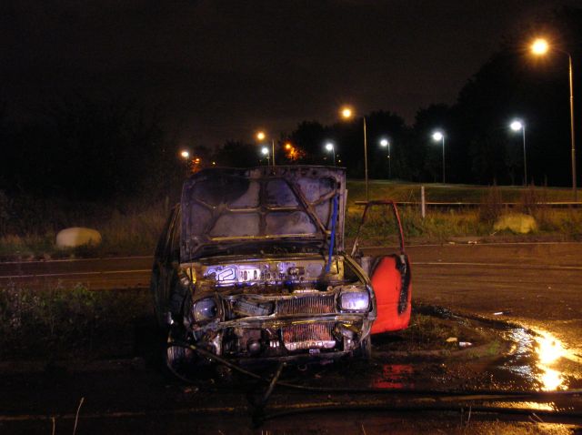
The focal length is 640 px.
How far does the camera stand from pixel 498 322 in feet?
29.3

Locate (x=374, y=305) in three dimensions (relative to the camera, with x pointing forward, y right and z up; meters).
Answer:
(6.48, 0.84, -0.89)

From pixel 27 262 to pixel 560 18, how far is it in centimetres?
5832

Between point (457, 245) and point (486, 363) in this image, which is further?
point (457, 245)

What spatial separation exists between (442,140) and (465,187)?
1883cm

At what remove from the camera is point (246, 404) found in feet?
18.4

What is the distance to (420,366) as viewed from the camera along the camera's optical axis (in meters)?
6.78

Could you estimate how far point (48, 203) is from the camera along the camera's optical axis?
2925 centimetres

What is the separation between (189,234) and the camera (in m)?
7.07

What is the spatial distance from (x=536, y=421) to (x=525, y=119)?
2577 inches

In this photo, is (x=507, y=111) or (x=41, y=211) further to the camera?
(x=507, y=111)

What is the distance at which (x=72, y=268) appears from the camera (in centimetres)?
1683

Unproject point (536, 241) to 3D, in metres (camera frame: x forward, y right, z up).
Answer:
(20.66, 7.93, -0.78)

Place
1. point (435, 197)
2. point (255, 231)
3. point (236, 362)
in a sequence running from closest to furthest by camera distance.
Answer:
1. point (236, 362)
2. point (255, 231)
3. point (435, 197)

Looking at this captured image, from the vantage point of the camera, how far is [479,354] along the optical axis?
283 inches

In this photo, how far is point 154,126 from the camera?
3266 centimetres

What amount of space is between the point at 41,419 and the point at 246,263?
2.42 metres

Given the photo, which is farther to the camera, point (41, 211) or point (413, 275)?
point (41, 211)

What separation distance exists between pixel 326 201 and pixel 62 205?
24.7 metres

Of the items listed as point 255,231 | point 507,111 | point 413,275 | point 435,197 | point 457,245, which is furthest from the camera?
point 507,111

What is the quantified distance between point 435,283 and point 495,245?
318 inches

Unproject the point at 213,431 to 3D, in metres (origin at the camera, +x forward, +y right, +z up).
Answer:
(5.02, -0.61, -1.68)

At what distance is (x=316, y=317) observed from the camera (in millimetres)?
6309
